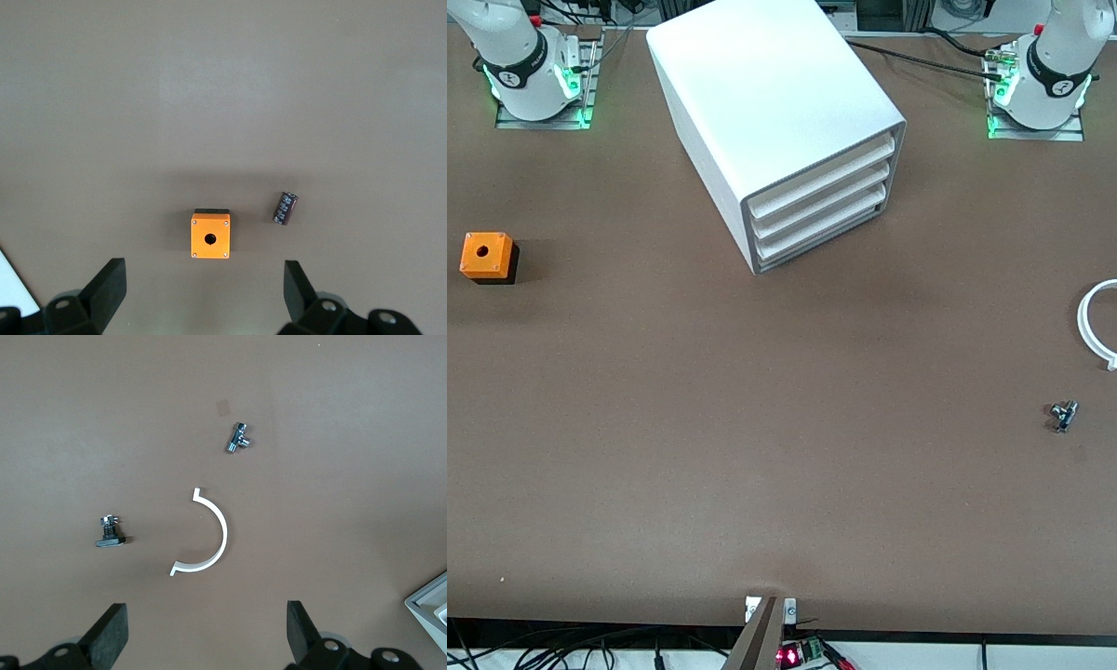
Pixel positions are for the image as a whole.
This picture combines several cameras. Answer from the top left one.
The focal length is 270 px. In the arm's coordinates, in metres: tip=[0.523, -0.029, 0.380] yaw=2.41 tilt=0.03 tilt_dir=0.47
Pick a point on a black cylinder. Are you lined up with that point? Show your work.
Black cylinder: at (285, 207)
Spot straight below the gripper: (219, 171)
Gap right in the picture ≈ 0.127 m
Gap up in the picture ≈ -0.068 m
Picture right, in the arm's axes = (cos(yaw), sin(yaw)) = (cos(2.41), sin(2.41)) = (-0.744, 0.668)
Picture up, in the arm's axes = (-sin(yaw), cos(yaw)) = (-0.668, -0.744)
Move = gap right * picture right + gap up * picture up = 0.127 * (-0.744, 0.668) + (-0.068) * (-0.668, -0.744) = (-0.049, 0.135) m
Target = tip + move = (0.523, -0.029) + (-0.049, 0.135) = (0.474, 0.106) m
Length of the move = sqrt((-0.049)^2 + 0.135^2) = 0.144 m
Lined up (within 0.02 m)? 0.144 >= 0.02, so no
